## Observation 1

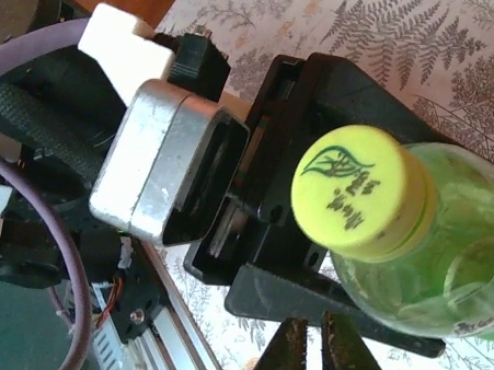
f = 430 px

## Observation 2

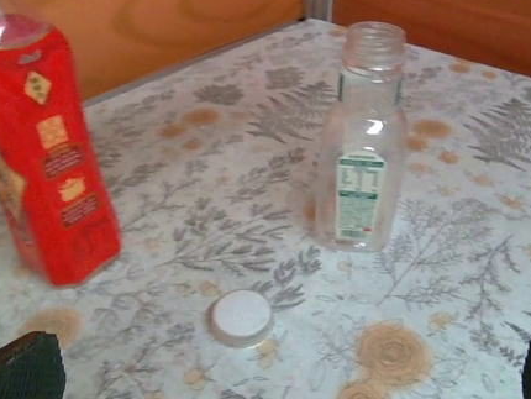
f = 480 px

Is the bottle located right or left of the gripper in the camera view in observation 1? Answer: right
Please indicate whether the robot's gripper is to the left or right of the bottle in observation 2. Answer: right
